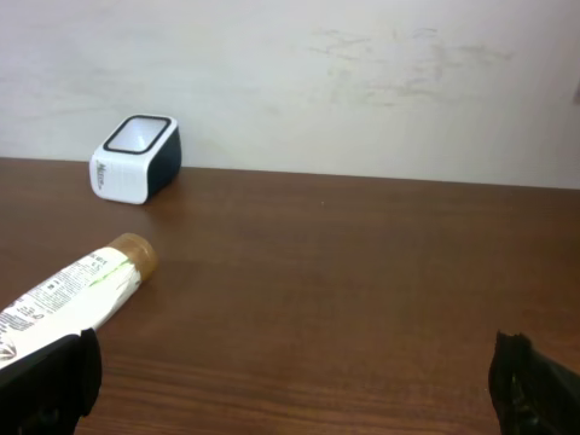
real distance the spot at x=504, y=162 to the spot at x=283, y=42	0.370 m.
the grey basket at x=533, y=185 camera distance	No grey basket in view.
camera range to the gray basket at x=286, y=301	Not in the image.
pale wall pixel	x=323, y=73
